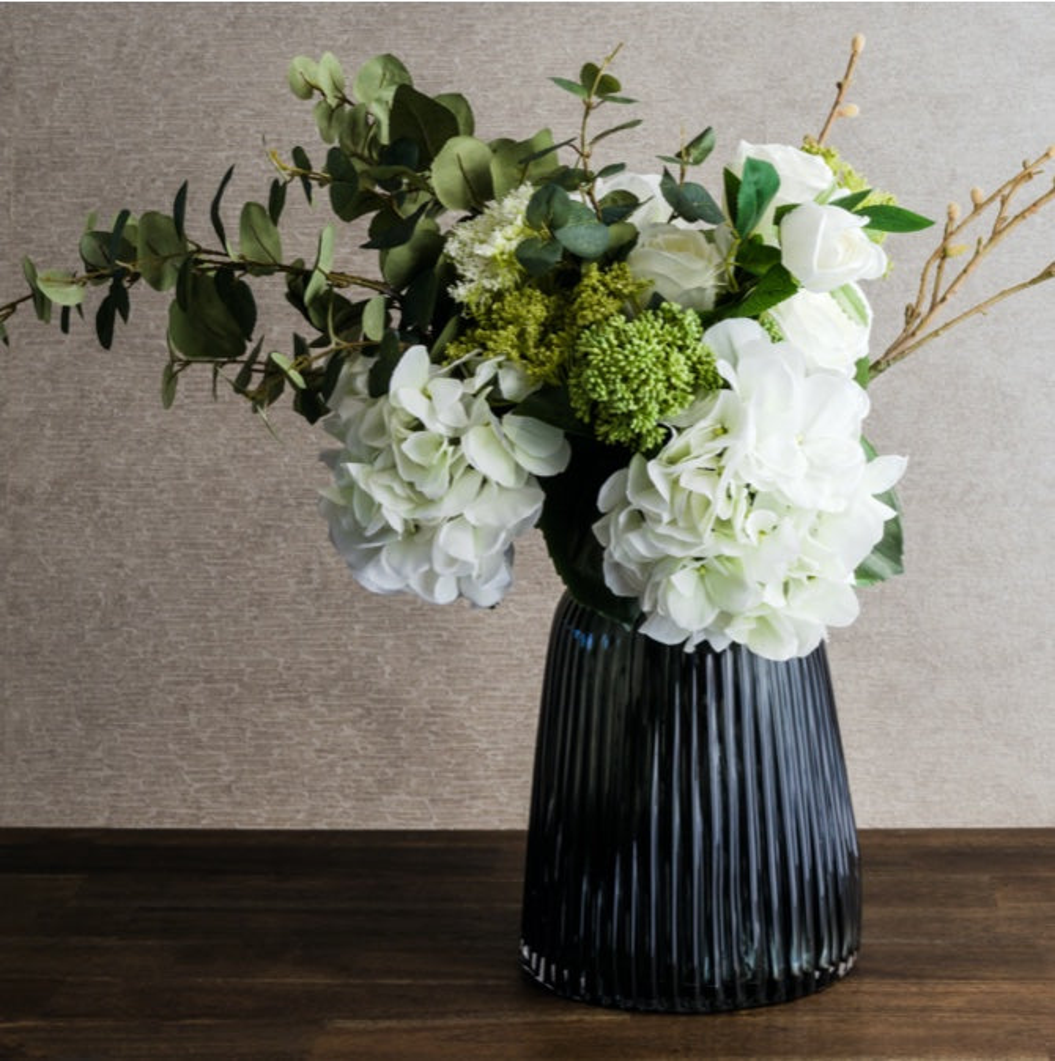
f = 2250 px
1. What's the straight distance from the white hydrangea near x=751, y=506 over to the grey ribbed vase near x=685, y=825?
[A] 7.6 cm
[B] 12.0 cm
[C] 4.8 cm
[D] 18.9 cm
D
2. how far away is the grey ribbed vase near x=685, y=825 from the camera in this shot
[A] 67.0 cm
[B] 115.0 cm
B
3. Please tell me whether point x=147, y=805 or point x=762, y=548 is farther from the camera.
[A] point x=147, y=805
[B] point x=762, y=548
A
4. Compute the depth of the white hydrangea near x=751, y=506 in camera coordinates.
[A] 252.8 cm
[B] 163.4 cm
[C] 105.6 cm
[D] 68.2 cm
C
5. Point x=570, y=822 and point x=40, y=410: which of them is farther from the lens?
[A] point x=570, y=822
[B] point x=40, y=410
B
